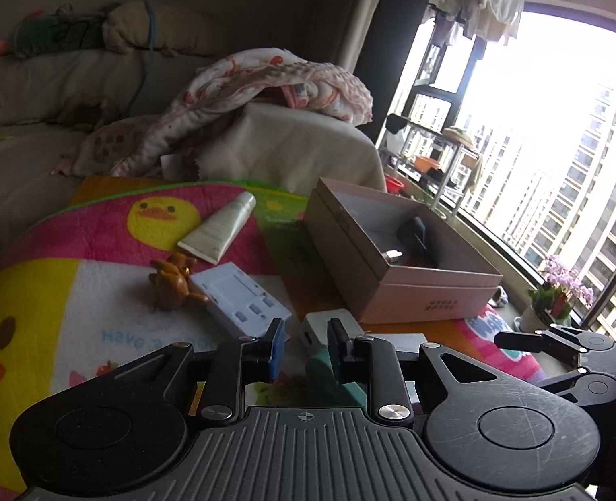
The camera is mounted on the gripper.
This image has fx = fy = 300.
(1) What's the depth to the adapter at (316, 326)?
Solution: 223 millimeters
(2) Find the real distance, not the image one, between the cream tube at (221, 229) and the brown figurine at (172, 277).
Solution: 115 millimeters
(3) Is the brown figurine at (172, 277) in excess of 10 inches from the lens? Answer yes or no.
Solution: no
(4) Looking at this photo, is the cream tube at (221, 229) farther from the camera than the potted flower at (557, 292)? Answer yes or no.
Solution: no
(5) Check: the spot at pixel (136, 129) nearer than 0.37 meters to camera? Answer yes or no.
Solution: no
